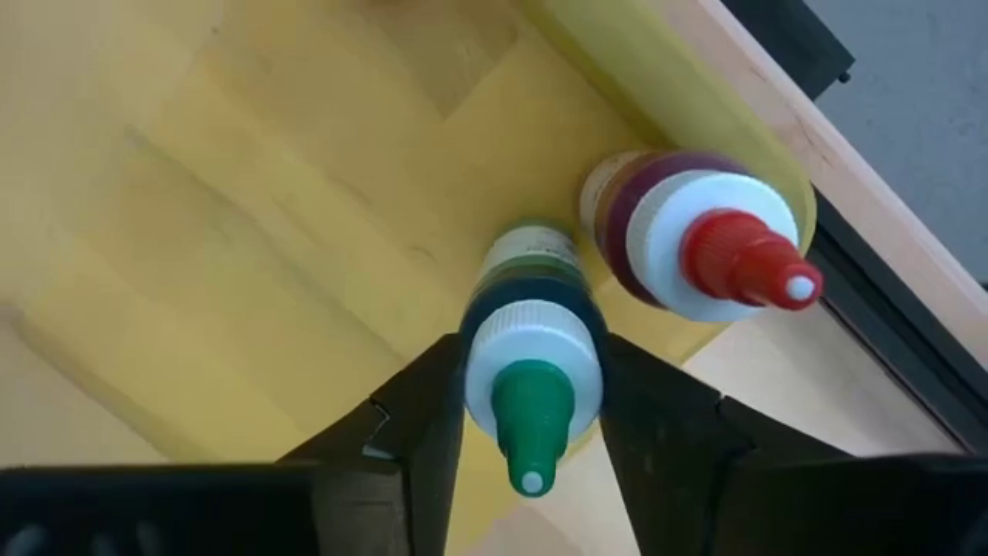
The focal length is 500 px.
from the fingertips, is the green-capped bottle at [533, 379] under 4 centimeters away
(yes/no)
yes

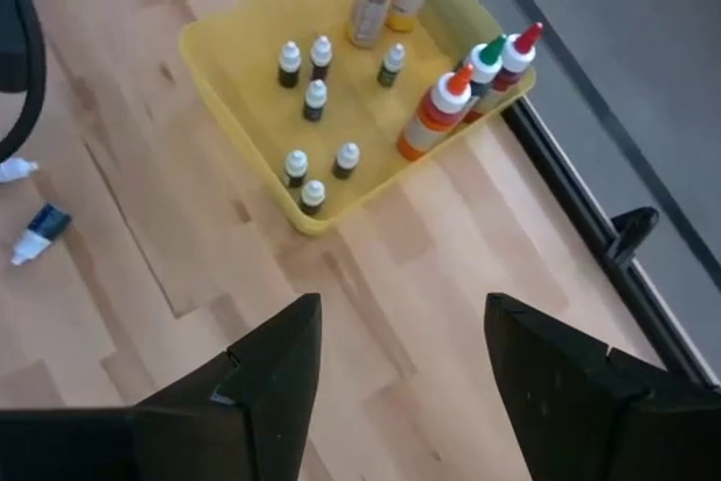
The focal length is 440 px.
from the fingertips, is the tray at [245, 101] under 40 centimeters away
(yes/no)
yes

